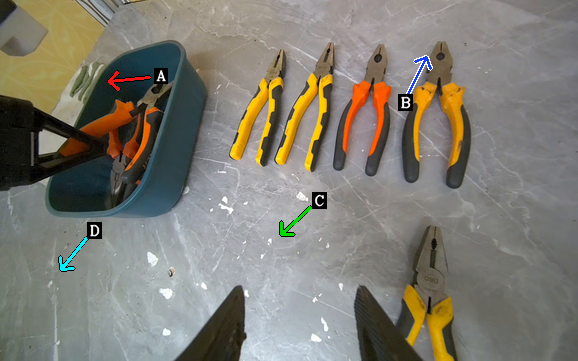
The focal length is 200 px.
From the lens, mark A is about 12.2 inches away.
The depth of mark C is 8.9 inches.
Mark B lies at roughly 10.1 inches from the camera.
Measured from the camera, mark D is 11.4 inches away.
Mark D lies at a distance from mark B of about 22.3 inches.
